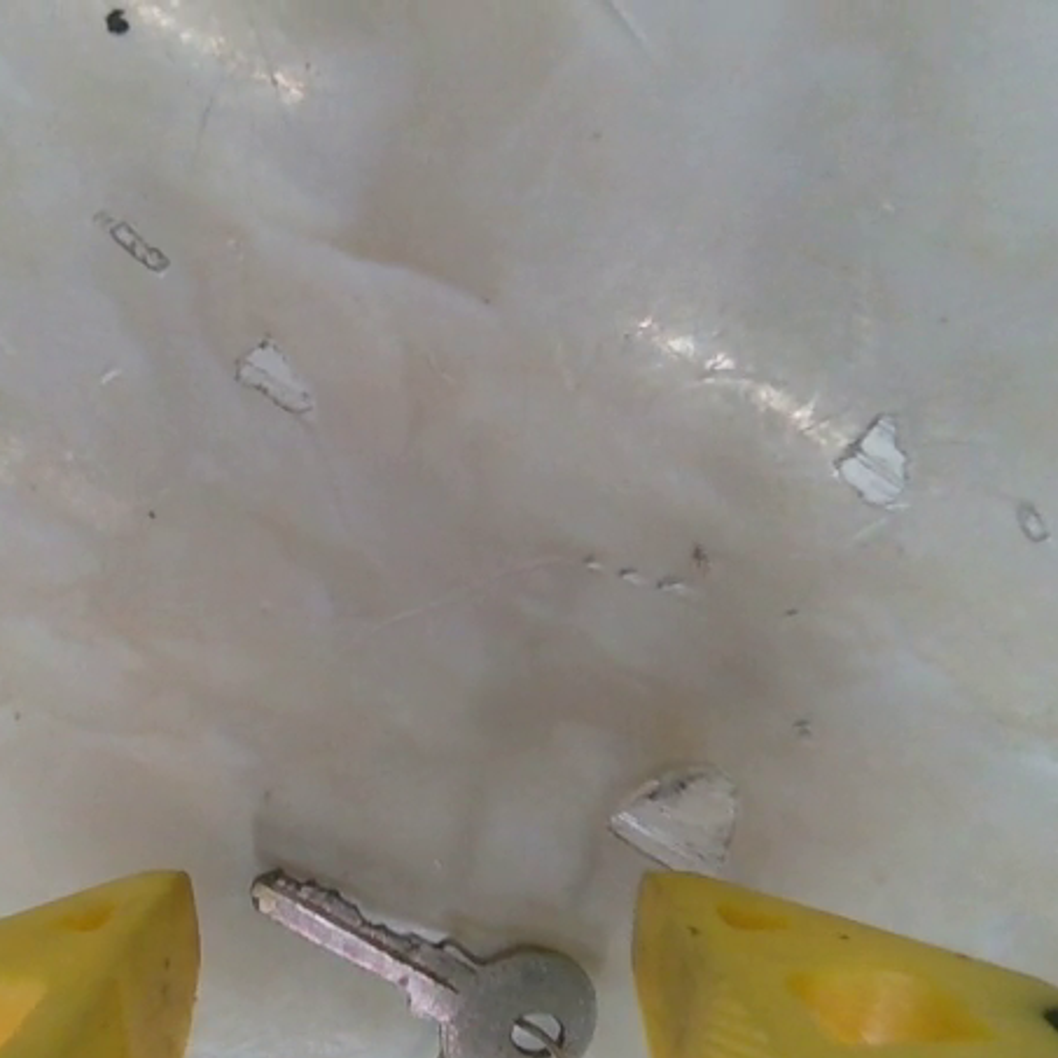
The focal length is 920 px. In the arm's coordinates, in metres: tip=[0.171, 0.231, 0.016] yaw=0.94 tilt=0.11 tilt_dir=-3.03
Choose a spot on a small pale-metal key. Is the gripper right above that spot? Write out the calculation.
Small pale-metal key: at (479, 998)
Where the gripper would land: (421, 857)
Gap right in the picture ≈ 0.008 m
Gap up in the picture ≈ -0.020 m
Picture right, in the arm's axes = (cos(yaw), sin(yaw)) = (cos(0.94), sin(0.94)) = (0.590, 0.808)
Picture up, in the arm's axes = (-sin(yaw), cos(yaw)) = (-0.808, 0.590)
Move = gap right × picture right + gap up × picture up = 0.008 × (0.590, 0.808) + (-0.020) × (-0.808, 0.590) = (0.021, -0.005) m
New position = tip + move = (0.171, 0.231) + (0.021, -0.005) = (0.192, 0.226) m
Distance to move = √(0.021² + (-0.005)²) = 0.022 m
Lined up (within 0.02 m)? 0.022 ≥ 0.02, so no
